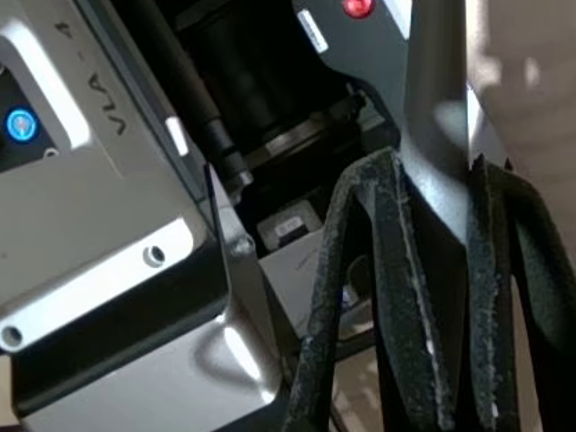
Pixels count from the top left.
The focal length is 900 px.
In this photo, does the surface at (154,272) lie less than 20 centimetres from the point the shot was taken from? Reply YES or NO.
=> NO
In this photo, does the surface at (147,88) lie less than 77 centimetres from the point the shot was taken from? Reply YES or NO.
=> YES
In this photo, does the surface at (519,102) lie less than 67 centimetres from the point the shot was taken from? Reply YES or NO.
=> YES
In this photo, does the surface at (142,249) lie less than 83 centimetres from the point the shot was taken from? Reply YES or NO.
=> YES
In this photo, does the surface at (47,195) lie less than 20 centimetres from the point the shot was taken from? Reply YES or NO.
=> NO
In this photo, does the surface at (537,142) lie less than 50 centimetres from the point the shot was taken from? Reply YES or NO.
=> YES
